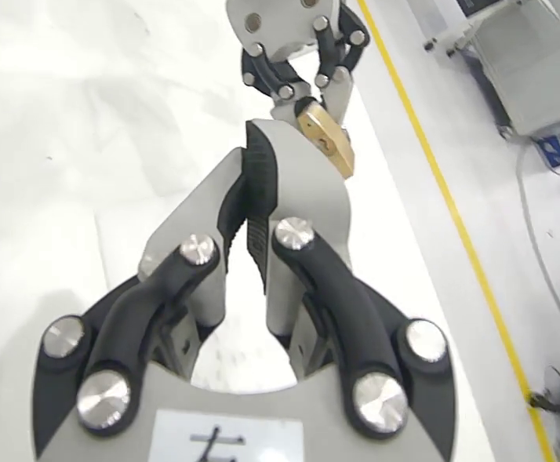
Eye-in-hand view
> distance from camera to the point at x=458, y=56?
(A) 26ft
(B) 17ft
(C) 7ft
(D) 11ft
D
> So is the point at x=412, y=56 further from the camera than 20ft, would you say?
(A) No
(B) Yes
A
> Kindly provide the distance between the point at x=492, y=438 and the point at x=559, y=17.
(A) 6ft
(B) 9ft
B
> Camera distance of the point at x=559, y=17?
(A) 2ft
(B) 4ft
(C) 18ft
(D) 9ft
D
> 1ft — is the point at x=292, y=25 closer than that to the camera?
(A) No
(B) Yes
B
> Which sits further from the lens, the point at x=499, y=227 or the point at x=492, y=438?
(A) the point at x=492, y=438
(B) the point at x=499, y=227
B
> So how far is the point at x=412, y=56 from the point at x=458, y=56?
(A) 1ft
(B) 3ft
B
